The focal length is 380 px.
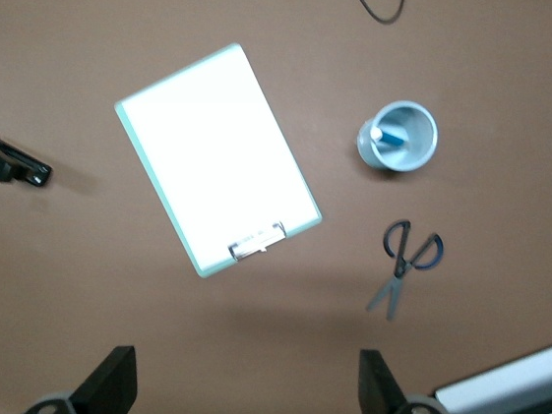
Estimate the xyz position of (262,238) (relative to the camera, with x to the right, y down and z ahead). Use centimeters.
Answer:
(-2.2, 5.1, 61.1)

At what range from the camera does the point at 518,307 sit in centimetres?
61.2

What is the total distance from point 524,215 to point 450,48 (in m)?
0.291

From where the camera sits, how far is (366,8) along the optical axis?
1.965 ft

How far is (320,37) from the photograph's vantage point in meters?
0.602

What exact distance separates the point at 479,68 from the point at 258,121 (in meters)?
0.356

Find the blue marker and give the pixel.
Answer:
(383, 136)

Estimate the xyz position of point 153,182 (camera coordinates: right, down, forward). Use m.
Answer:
(-0.197, -0.039, 0.615)

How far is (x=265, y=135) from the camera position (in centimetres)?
60.8

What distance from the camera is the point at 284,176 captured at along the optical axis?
0.610m

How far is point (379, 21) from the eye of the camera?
0.599m

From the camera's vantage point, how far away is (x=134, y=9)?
1.986 feet

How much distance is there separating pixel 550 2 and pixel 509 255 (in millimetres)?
396

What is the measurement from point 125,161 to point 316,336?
16.61 inches

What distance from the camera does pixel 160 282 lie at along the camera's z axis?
622 mm
